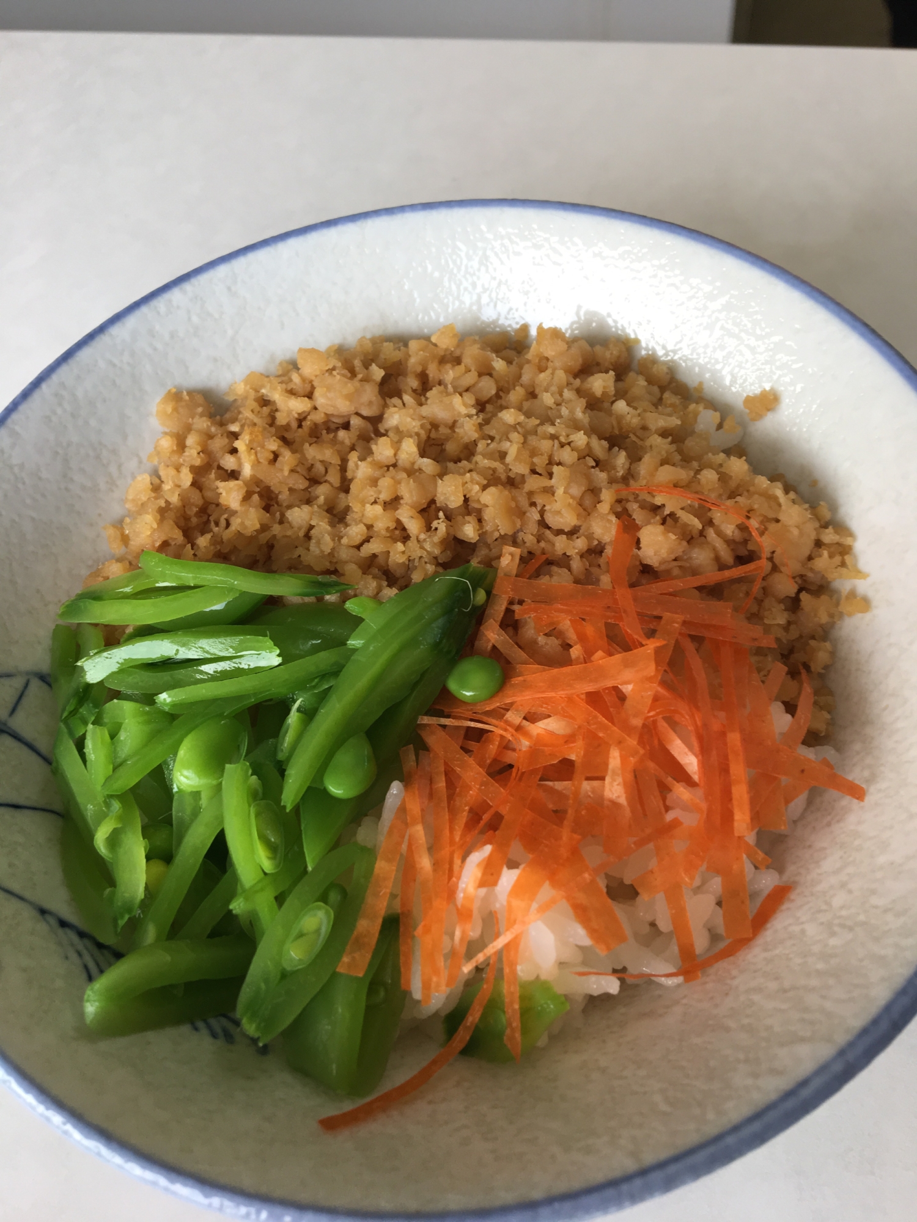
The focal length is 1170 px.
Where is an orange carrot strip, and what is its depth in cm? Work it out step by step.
Location: (420, 856)
Endpoints: (411, 746), (428, 1003)
Apparent size = √((428 − 411)² + (1003 − 746)²) = 258 px
Actual size ≈ 3.6 cm
Distance = focal length × actual size / apparent size = 1170 × 3.6 / 258 = 16.3 cm
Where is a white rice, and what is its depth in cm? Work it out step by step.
Location: (560, 926)
Endpoints: (413, 944), (776, 878)
Apparent size = √((776 − 413)² + (944 − 878)²) = 369 px
Actual size ≈ 5.2 cm
Distance = focal length × actual size / apparent size = 1170 × 5.2 / 369 = 16.5 cm
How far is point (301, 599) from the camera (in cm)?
18.8
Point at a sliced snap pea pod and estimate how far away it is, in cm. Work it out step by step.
Location: (386, 665)
Endpoints: (283, 801), (474, 567)
Apparent size = √((474 − 283)² + (801 − 567)²) = 302 px
Actual size ≈ 4.5 cm
Distance = focal length × actual size / apparent size = 1170 × 4.5 / 302 = 17.4 cm
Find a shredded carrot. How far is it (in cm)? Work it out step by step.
Location: (590, 778)
Endpoints: (321, 1120), (771, 544)
Apparent size = √((771 − 321)² + (1120 − 544)²) = 731 px
Actual size ≈ 10.5 cm
Distance = focal length × actual size / apparent size = 1170 × 10.5 / 731 = 16.8 cm
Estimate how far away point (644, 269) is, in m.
0.20
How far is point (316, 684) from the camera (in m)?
0.18
